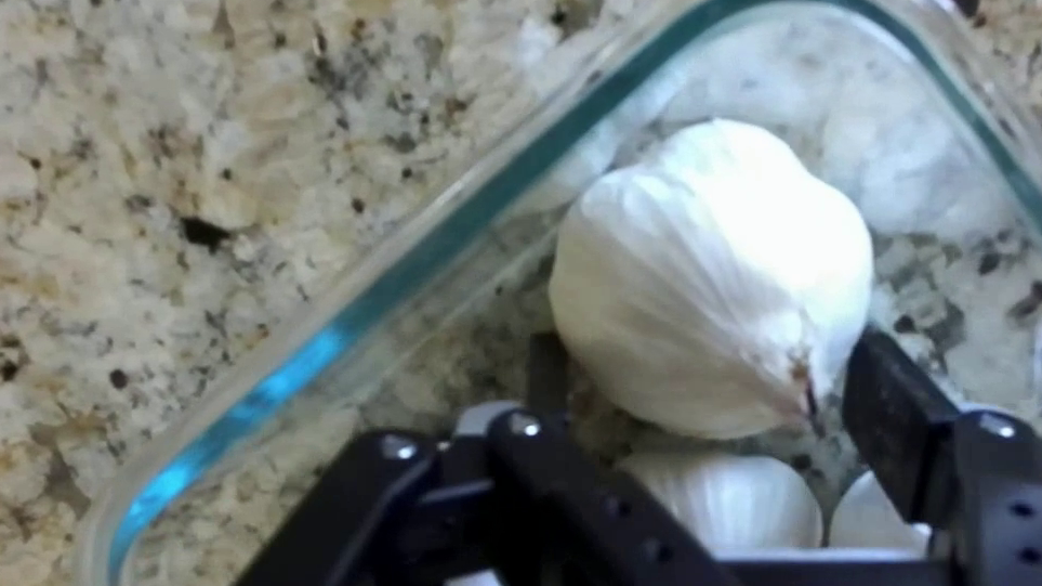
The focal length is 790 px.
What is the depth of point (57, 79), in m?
0.168
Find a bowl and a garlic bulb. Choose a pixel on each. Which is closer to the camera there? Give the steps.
Bowl: pixel (807, 43), depth: about 16.6 cm
Garlic bulb: pixel (711, 278), depth: about 14.3 cm
Comparison: 14.3 < 16.6
Closer: garlic bulb
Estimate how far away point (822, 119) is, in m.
0.170
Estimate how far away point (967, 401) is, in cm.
18.5
